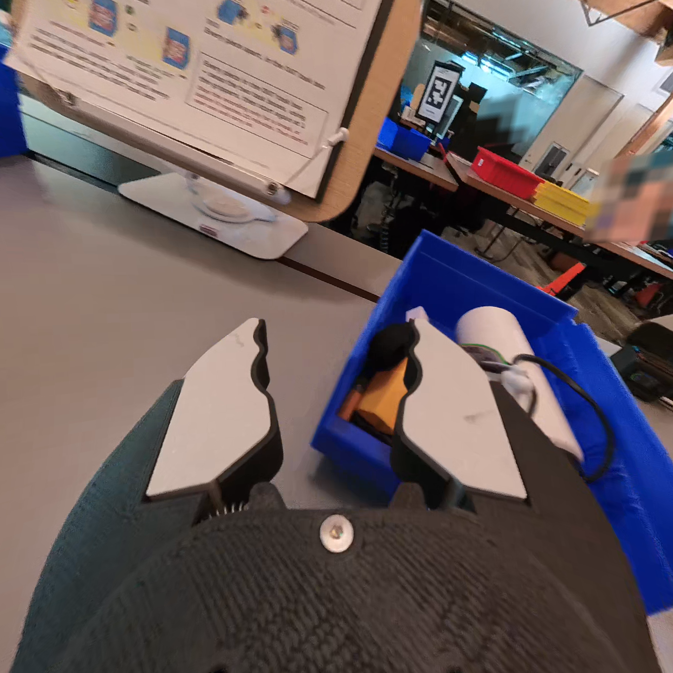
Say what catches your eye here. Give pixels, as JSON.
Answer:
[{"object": "glass partition", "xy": [510, 83]}]

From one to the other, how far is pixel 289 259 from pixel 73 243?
0.228 meters

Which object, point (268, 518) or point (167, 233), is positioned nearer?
point (268, 518)

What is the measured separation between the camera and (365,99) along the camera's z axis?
0.902 feet

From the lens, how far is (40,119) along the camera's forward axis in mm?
431

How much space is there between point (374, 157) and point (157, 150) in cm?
138.7

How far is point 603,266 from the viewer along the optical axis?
60.46 inches

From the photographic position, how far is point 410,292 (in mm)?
400

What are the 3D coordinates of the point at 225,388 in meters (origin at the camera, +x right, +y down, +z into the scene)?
(-0.034, 0.016, 0.086)

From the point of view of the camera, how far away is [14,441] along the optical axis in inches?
6.26

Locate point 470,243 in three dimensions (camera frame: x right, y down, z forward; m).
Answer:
(1.617, -1.122, 3.405)

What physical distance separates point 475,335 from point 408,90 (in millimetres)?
5609

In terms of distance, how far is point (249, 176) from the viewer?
271 mm

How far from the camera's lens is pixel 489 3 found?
4.840 meters

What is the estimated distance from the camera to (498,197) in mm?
1331

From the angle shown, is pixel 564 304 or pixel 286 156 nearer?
pixel 286 156

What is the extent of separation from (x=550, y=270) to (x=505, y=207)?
3292 millimetres

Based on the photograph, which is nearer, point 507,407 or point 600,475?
point 507,407
